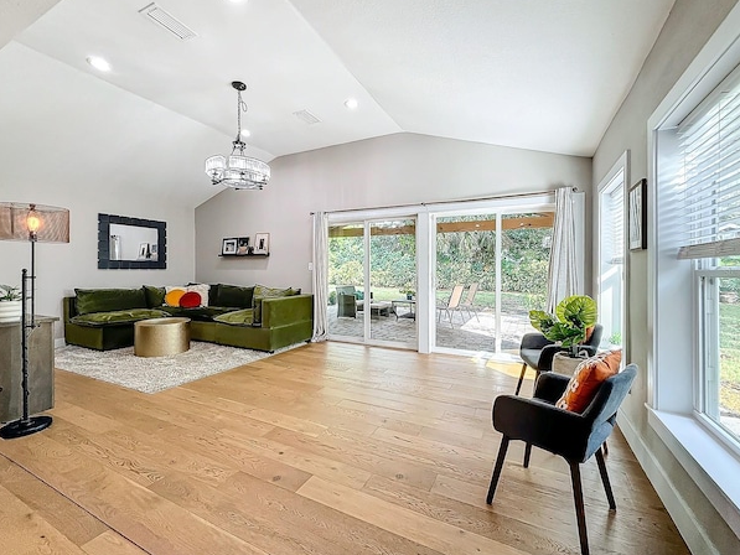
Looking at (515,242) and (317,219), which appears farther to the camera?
(317,219)

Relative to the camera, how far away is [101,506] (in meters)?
1.66

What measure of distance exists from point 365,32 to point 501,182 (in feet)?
8.38

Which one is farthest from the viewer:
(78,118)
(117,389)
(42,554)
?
(78,118)

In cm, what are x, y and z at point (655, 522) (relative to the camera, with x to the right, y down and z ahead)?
(134, 115, 155)

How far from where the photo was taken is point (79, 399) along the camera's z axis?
2959 millimetres

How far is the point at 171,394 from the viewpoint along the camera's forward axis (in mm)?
3095

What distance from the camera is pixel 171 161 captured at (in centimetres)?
540

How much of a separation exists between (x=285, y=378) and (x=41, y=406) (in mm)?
1964

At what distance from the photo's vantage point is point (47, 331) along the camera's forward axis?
2.73m

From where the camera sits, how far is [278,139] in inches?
200

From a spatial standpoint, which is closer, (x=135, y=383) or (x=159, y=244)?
(x=135, y=383)

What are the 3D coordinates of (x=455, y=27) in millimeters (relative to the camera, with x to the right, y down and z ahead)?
(528, -1542, 1985)

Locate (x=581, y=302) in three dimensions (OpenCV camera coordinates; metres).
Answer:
(1.44, 0.17, 2.22)

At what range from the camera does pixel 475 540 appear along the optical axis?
4.79ft

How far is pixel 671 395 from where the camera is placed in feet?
5.59

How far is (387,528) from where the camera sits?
1.53m

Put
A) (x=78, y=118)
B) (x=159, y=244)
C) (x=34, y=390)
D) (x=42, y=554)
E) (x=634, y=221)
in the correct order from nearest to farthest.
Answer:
(x=42, y=554) → (x=634, y=221) → (x=34, y=390) → (x=78, y=118) → (x=159, y=244)

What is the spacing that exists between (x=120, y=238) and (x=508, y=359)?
6.56m

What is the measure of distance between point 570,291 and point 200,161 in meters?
5.94

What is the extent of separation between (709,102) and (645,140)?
0.59 metres

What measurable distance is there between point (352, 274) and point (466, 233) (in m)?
1.95
